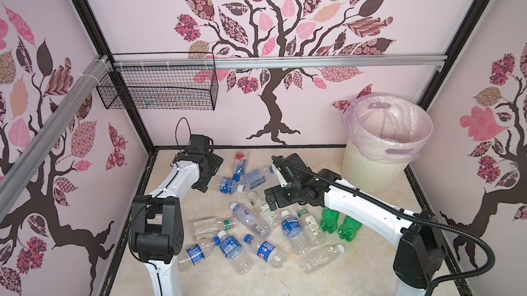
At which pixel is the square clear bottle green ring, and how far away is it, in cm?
(206, 227), 95.1 cm
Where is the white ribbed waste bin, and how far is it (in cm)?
(365, 173), 99.3 cm
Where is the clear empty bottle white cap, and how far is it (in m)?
(308, 262), 0.881 m
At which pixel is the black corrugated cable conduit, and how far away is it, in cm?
(335, 186), 58.7 cm
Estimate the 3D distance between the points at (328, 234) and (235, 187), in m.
0.39
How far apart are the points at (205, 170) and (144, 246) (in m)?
0.29
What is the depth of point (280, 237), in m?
0.95
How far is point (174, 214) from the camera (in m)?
0.54
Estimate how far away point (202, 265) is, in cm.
87.4
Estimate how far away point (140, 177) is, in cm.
117.7
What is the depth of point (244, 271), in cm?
85.2
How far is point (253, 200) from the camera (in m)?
1.01
